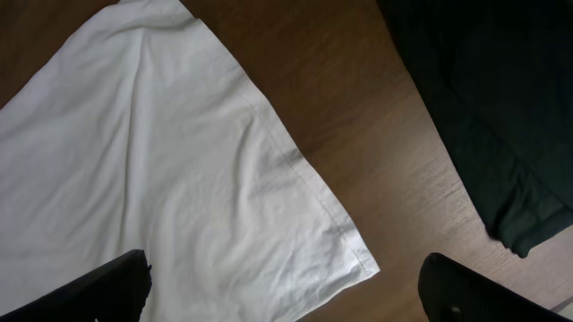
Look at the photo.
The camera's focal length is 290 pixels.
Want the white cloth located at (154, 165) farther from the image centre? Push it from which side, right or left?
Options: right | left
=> right
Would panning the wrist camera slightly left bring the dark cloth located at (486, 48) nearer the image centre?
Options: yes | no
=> no
